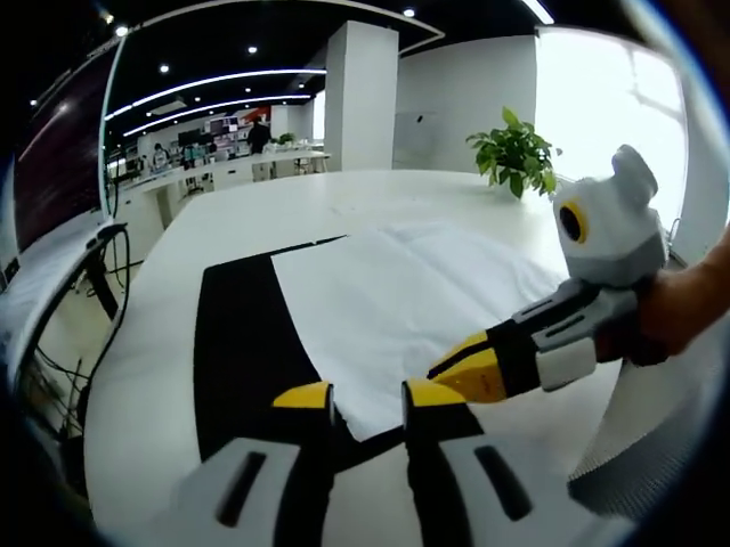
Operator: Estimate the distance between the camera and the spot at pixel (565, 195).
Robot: 10.6 cm
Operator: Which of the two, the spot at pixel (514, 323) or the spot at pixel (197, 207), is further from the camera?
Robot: the spot at pixel (197, 207)
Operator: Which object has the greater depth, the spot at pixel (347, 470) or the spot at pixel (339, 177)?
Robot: the spot at pixel (339, 177)
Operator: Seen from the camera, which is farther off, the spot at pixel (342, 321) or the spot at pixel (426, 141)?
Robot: the spot at pixel (426, 141)
